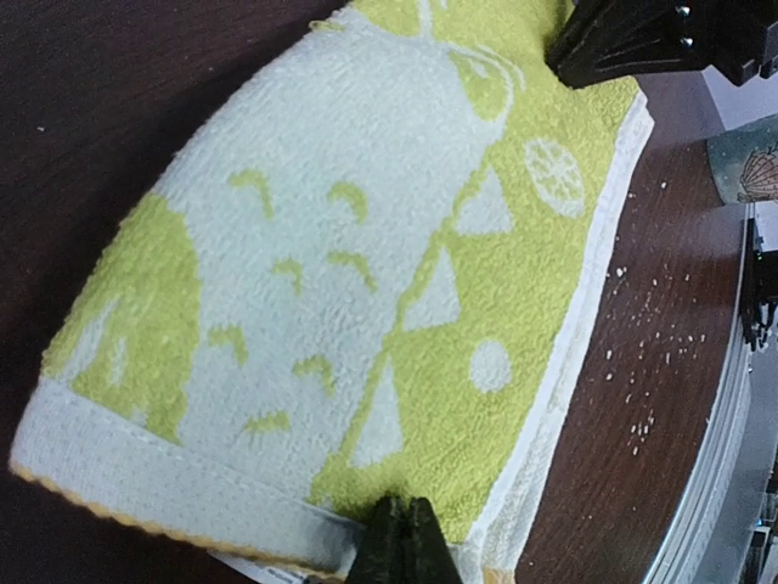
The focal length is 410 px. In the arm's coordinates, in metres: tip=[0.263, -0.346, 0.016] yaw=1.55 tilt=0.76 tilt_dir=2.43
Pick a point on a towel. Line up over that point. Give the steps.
Towel: at (338, 315)
Where the gripper would land: (385, 505)
Offset right in the image ≈ -0.020 m
Offset up in the image ≈ 0.050 m
Image right, in the arm's axes = (cos(yaw), sin(yaw)) = (cos(1.55), sin(1.55)) = (0.021, 1.000)
Image up, in the arm's axes = (-sin(yaw), cos(yaw)) = (-1.000, 0.021)
Move = offset right · image right + offset up · image up = -0.020 · (0.021, 1.000) + 0.050 · (-1.000, 0.021) = (-0.050, -0.019) m
New position = tip + move = (0.263, -0.346) + (-0.050, -0.019) = (0.213, -0.365) m
Distance to move = √((-0.050)² + (-0.019)²) = 0.053 m
Lined up before the move (within 0.02 m)? 0.053 ≥ 0.02, so no
